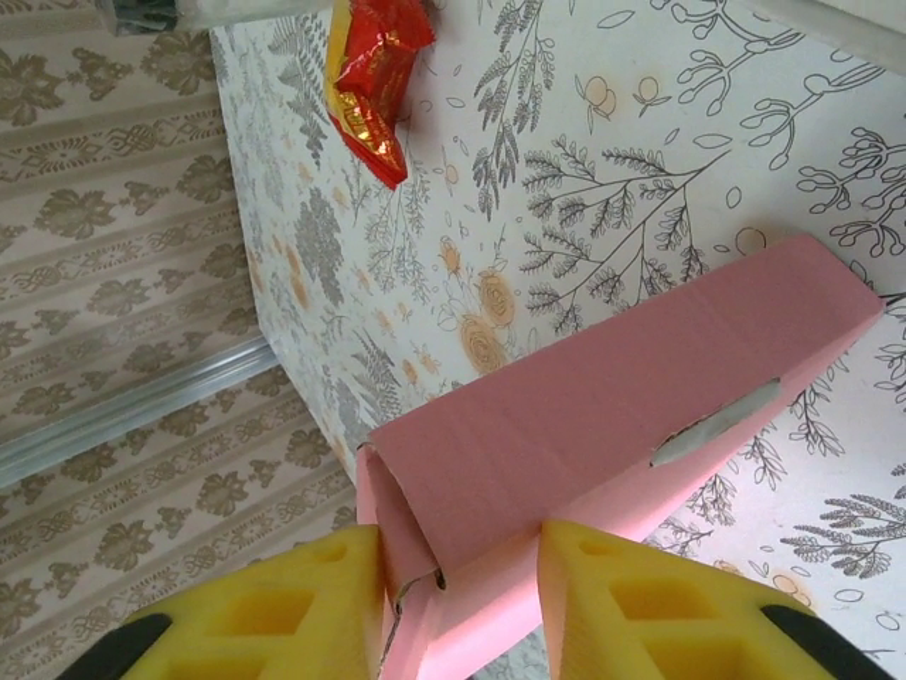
**Question:** How far left or right should I steer the arm to line up with the paper box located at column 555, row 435, in millimeters?
**Answer:** The left/right displacement of the paper box relative to the tool tip is 16 mm to the right.

**Question:** The red snack packet, left or right of the fingertips, and how much, in millimeters?
**Answer:** The lateral shift required before the jaws line up with the red snack packet is 28 mm to the left.

**Question:** How much reach is still needed along the approach axis to get level with the paper box, in millimeters?
**Answer:** Moving straight along its axis, the tool tip reaches the level of the paper box after 13 mm.

**Question:** In the wrist image, what vertical offset does the paper box have from the end effector's pointing axis, in millimeters?
**Answer:** The up/down offset of the paper box from the tool axis, in the tool frame, is 14 mm up.

**Question:** How far in the gripper's pointing direction does the red snack packet lie beyond the fingertips, in millimeters?
**Answer:** The forward distance from the fingertips along the gripper's axis to the red snack packet is 171 mm.

